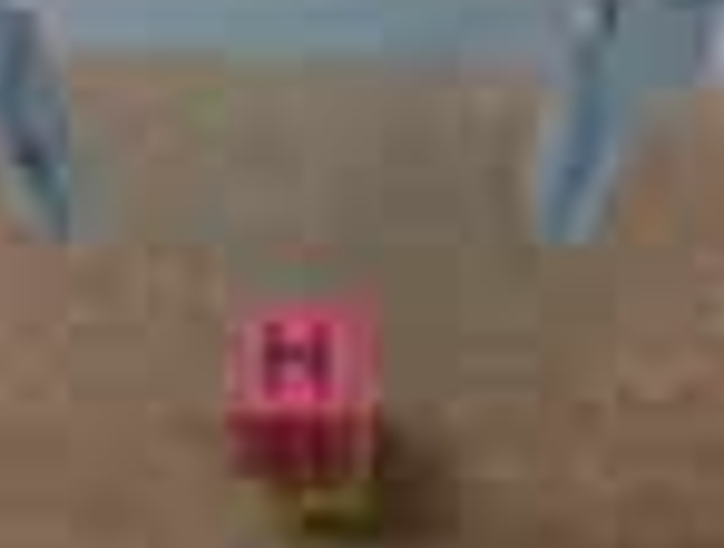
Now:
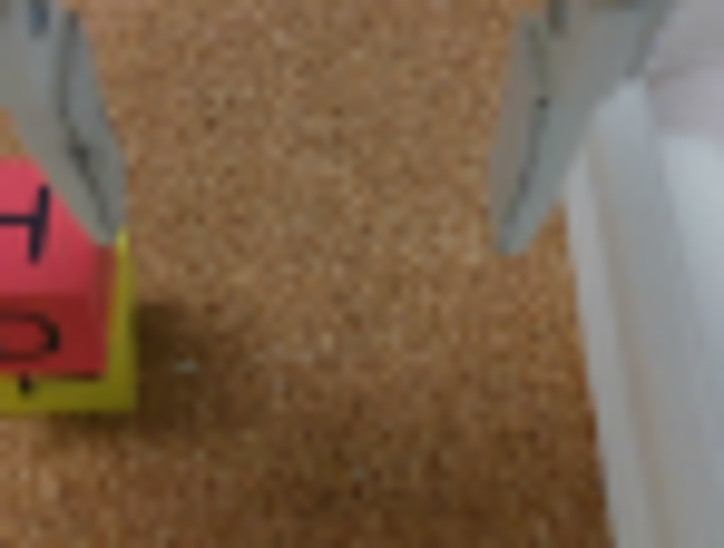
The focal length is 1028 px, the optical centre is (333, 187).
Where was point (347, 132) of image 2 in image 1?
[534, 275]
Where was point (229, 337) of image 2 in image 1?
[440, 453]
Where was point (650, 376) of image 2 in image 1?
out of view
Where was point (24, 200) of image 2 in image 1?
[307, 338]
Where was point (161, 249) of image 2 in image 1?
[380, 375]
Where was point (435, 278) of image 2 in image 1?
[622, 409]
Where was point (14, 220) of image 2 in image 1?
[301, 355]
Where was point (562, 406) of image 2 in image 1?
out of view
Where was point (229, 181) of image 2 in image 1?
[434, 316]
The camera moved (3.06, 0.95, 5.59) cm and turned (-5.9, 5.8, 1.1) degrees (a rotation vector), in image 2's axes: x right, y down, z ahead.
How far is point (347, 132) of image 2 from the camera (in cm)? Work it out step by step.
Match in image 1: (534, 275)
Lens distortion: small
Corrected for the turn = (534, 275) rotated by (5.9, -5.8, -1.1) degrees = (428, 166)
Parallax in x = 428 - 347 = 81 px
Pixels from centre = 428 - 333 = 95 px
Depth = (focal length * move right - pixels from centre * move ahead) / parallax = (1028 * 3.06 - 95 * 5.59) / 81 = (3145.68 - 531.05) / 81 = 2614.63 / 81 = 32.3 cm
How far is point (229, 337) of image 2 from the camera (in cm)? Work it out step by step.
Match in image 1: (440, 453)
Lens distortion: small
Corrected for the turn = (440, 453) rotated by (5.9, -5.8, -1.1) degrees = (338, 340)
Parallax in x = 338 - 229 = 109 px
Pixels from centre = 338 - 333 = 5 px
Depth = (focal length * move right - pixels from centre * move ahead) / parallax = (1028 * 3.06 - 5 * 5.59) / 109 = (3145.68 - 27.95) / 109 = 3117.73 / 109 = 28.6 cm
